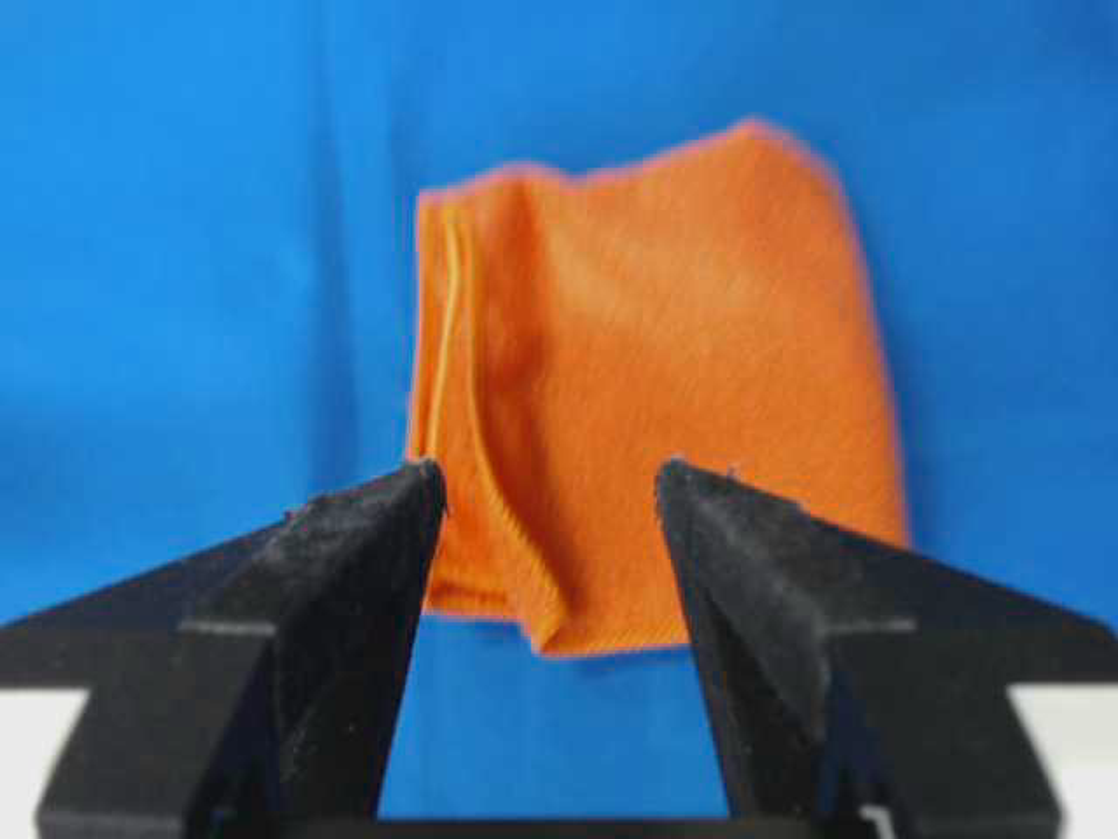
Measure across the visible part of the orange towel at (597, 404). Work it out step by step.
Physical span ≈ 14.3 cm
Opposite edges: (409, 441), (877, 351)
Span in pixels = √((877 - 409)² + (441 - 351)²) = 477 px
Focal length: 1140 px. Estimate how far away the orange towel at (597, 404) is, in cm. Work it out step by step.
Distance = focal length × physical span / span in pixels = 1140 × 14.3 / 477 = 34.2 cm
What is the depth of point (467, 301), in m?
0.352
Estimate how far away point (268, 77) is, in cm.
40.1
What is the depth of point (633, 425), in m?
0.338
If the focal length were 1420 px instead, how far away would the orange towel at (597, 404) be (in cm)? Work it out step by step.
Distance = focal length × physical span / span in pixels = 1420 × 14.3 / 477 = 42.6 cm
